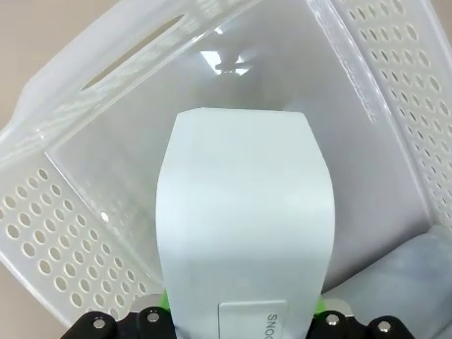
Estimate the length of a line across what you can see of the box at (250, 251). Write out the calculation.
True size ≈ 4.9 cm
Edges: (159, 251), (331, 251)
Size in the image = 331 − 159 = 172 px
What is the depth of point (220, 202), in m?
0.09
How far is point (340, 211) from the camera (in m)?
0.20
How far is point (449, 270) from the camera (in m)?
0.18
